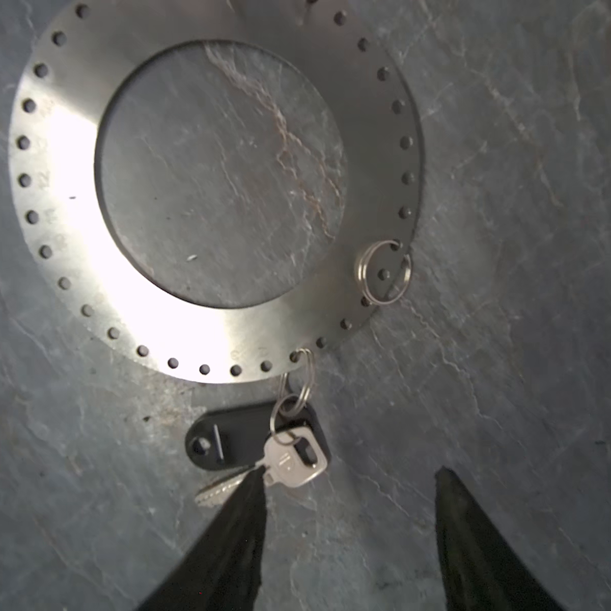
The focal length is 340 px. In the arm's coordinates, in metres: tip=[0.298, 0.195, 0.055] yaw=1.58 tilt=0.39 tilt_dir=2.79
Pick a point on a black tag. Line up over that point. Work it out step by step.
Black tag: pixel (225, 439)
Where the gripper would land: (332, 420)
Gap right in the picture ≈ -0.042 m
Gap up in the picture ≈ -0.005 m
Picture right, in the arm's axes = (cos(yaw), sin(yaw)) = (cos(1.58), sin(1.58)) = (-0.009, 1.000)
Picture up, in the arm's axes = (-sin(yaw), cos(yaw)) = (-1.000, -0.009)
Move = gap right · picture right + gap up · picture up = -0.042 · (-0.009, 1.000) + (-0.005) · (-1.000, -0.009) = (0.005, -0.042) m
Goal = tip + move = (0.298, 0.195) + (0.005, -0.042) = (0.303, 0.153) m
Distance to move = √(0.005² + (-0.042)²) = 0.042 m
Lined up before the move (within 0.02 m)? 0.042 ≥ 0.02, so no
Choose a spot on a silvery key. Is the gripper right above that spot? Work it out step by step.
Silvery key: pixel (295, 460)
Where the gripper would land: (332, 420)
Gap right in the picture ≈ -0.015 m
Gap up in the picture ≈ -0.014 m
Picture right, in the arm's axes = (cos(yaw), sin(yaw)) = (cos(1.58), sin(1.58)) = (-0.009, 1.000)
Picture up, in the arm's axes = (-sin(yaw), cos(yaw)) = (-1.000, -0.009)
Move = gap right · picture right + gap up · picture up = -0.015 · (-0.009, 1.000) + (-0.014) · (-1.000, -0.009) = (0.014, -0.015) m
Goal = tip + move = (0.298, 0.195) + (0.014, -0.015) = (0.312, 0.180) m
Distance to move = √(0.014² + (-0.015)²) = 0.021 m
Lined up (within 0.02 m)? 0.021 ≥ 0.02, so no
